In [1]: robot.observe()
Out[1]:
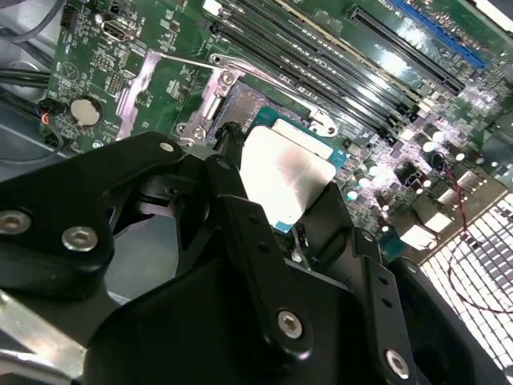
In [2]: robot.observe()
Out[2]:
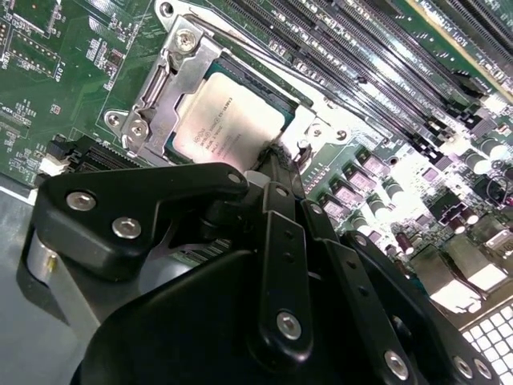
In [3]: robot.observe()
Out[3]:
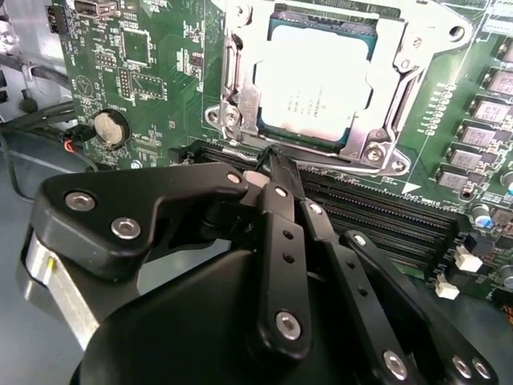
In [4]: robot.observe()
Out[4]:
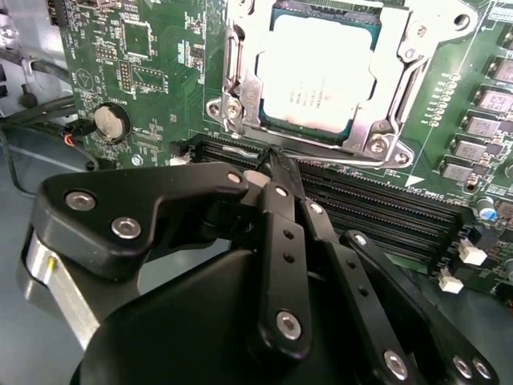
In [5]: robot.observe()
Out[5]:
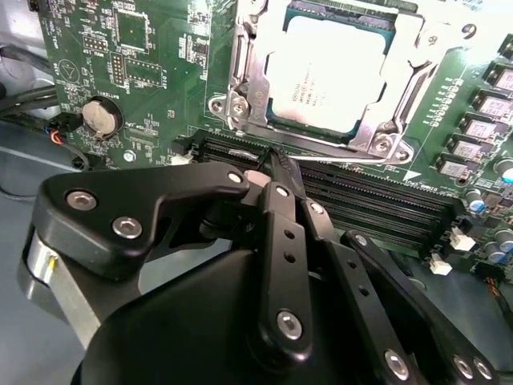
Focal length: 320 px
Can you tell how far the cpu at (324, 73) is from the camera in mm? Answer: 133
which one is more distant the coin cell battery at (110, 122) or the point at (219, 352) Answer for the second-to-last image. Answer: coin cell battery at (110, 122)
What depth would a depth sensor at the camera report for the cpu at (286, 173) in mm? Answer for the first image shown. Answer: 148
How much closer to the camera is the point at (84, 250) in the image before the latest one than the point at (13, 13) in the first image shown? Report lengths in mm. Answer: 145
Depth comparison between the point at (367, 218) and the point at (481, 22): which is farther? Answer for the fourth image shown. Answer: point at (367, 218)
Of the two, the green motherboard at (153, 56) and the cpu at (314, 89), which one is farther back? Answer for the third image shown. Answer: green motherboard
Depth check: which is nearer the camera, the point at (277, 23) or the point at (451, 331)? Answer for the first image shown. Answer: point at (451, 331)
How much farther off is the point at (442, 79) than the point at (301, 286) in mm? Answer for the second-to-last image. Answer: 47
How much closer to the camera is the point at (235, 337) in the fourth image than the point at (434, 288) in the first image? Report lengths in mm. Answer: 44
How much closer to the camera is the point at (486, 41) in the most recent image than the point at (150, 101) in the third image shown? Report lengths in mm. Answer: 57
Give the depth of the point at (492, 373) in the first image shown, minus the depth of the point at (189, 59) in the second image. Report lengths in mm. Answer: -50
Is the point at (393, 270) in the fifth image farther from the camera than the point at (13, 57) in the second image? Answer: no
